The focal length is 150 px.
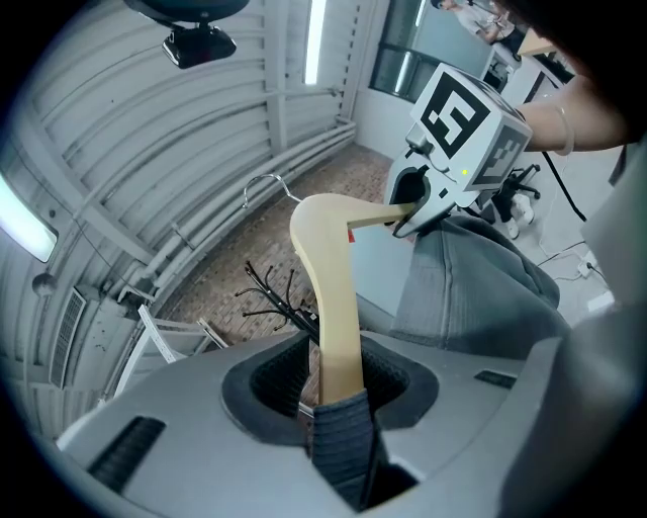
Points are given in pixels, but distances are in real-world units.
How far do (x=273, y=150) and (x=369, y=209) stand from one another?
2.28 meters

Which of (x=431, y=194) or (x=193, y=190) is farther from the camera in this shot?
(x=193, y=190)

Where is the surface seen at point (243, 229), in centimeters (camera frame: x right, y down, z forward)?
(-91.4, -31.7, 155.7)

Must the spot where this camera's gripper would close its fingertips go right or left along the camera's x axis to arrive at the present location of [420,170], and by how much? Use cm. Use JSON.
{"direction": "right", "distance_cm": 10.0}

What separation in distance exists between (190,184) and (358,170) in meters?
2.31

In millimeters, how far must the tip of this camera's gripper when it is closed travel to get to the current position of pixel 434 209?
147

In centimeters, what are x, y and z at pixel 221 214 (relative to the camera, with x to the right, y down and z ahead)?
(-100.5, -41.4, 128.6)

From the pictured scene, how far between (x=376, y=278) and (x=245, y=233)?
142.0cm

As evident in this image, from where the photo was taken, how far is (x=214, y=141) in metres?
1.07

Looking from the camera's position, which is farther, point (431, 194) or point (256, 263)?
point (256, 263)

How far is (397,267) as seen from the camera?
83.9 cm

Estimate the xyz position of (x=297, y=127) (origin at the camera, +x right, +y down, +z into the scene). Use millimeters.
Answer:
(-417, -1937, 1855)

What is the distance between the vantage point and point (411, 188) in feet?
0.60

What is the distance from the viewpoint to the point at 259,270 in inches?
54.12

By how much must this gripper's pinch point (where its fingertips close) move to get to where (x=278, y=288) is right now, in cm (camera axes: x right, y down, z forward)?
(-43.1, 22.7, 121.2)

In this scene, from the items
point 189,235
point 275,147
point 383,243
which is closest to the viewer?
point 383,243

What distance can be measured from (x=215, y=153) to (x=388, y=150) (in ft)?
9.88

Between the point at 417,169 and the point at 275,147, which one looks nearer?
the point at 417,169

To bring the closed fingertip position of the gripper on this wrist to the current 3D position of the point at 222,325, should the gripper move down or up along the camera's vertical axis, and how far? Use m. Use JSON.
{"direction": "down", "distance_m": 0.532}

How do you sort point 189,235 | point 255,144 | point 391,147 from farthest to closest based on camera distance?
point 391,147
point 255,144
point 189,235

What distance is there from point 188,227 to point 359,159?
276.0cm

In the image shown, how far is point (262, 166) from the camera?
139.5 cm

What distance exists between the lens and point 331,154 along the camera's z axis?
242.0cm

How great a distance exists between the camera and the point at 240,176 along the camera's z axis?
160.3 centimetres

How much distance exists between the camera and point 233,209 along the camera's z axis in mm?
1360

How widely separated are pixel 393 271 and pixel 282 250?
1.07 m

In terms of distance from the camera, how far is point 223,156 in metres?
1.26
